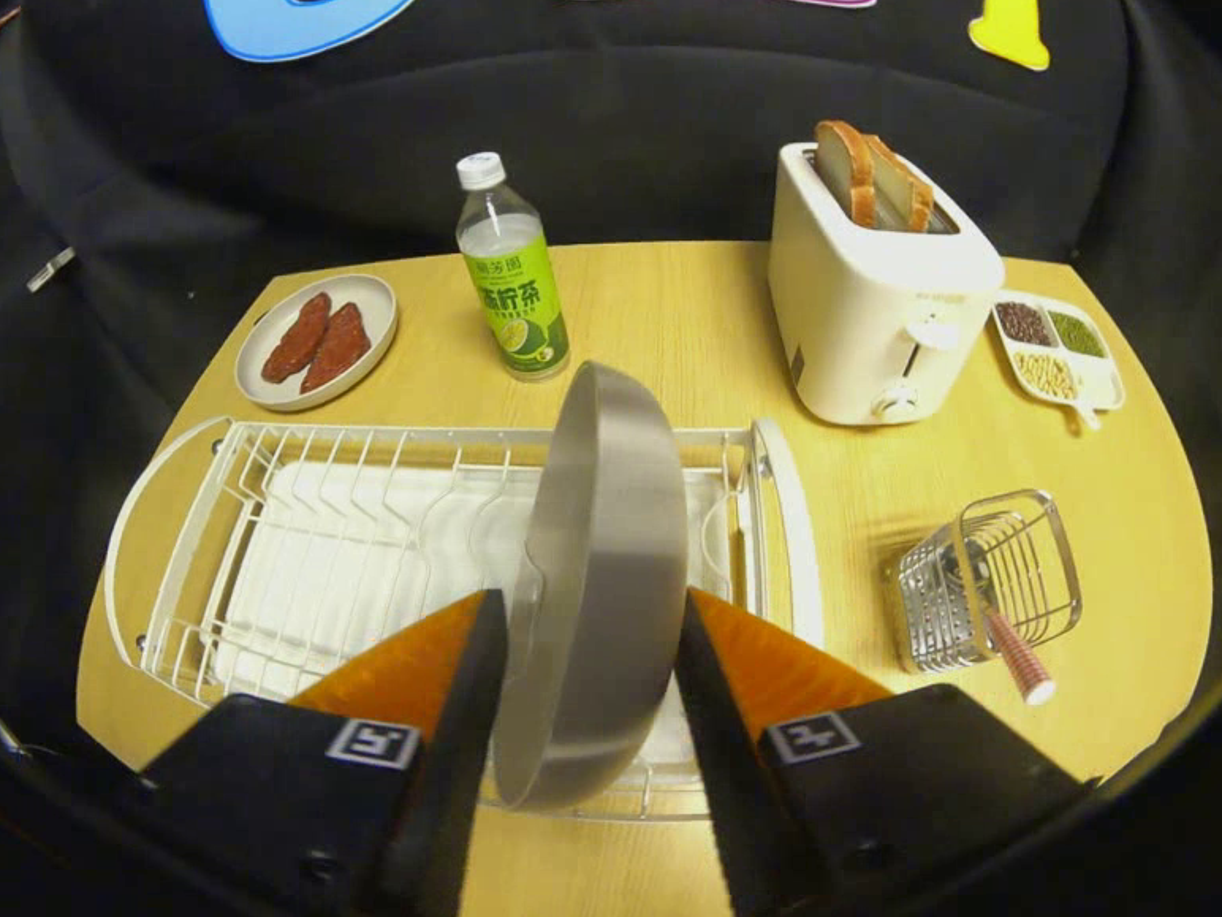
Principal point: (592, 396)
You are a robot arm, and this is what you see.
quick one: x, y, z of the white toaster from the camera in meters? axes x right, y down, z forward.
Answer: (0.160, -0.069, 0.255)
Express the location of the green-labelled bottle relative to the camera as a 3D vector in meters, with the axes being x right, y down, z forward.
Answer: (-0.054, -0.097, 0.331)
